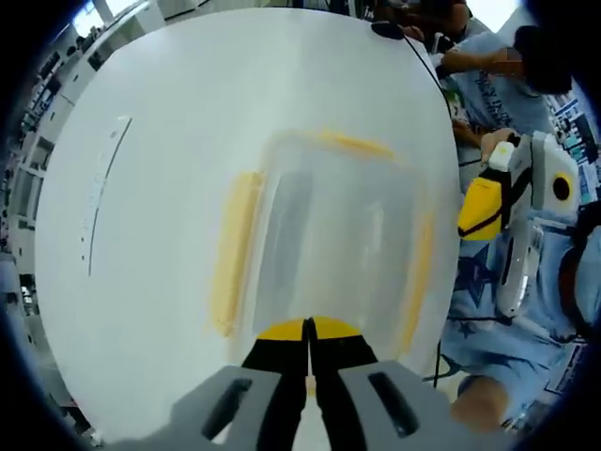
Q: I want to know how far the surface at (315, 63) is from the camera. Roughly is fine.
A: 0.24 m
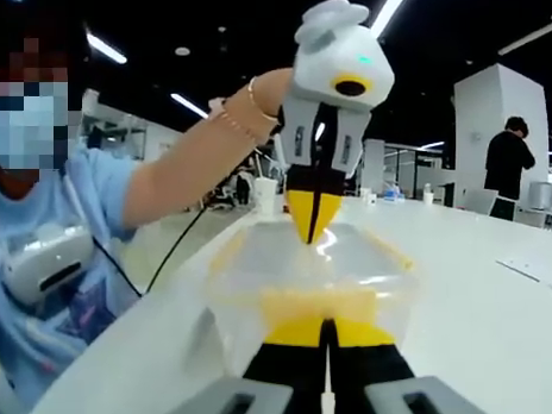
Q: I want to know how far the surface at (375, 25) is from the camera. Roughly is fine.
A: 1.86 m
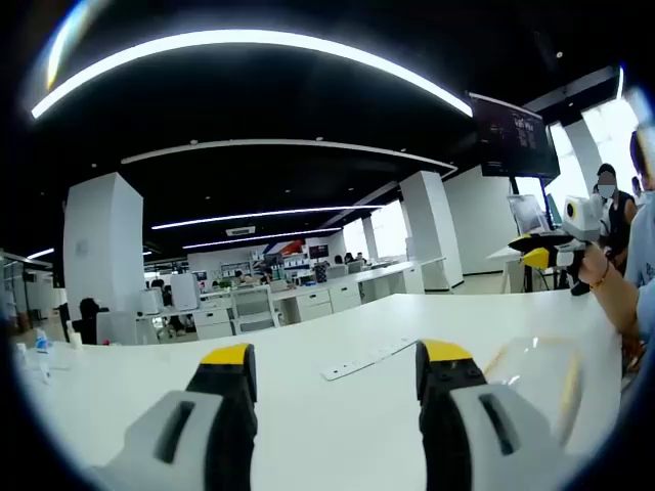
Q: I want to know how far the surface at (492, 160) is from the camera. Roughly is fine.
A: 0.62 m
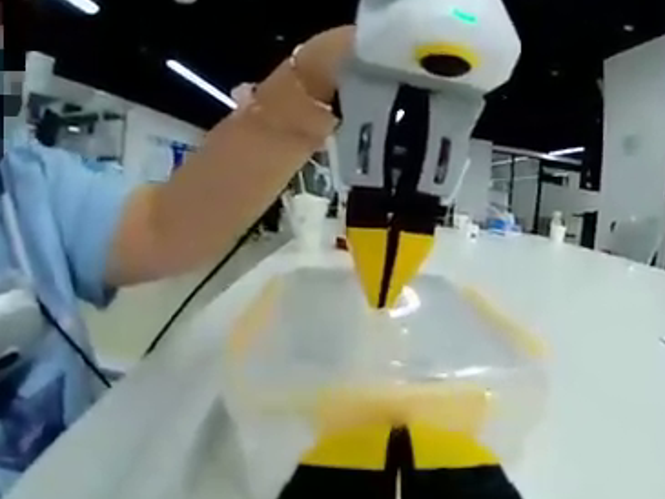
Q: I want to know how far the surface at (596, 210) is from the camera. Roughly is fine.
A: 3.03 m
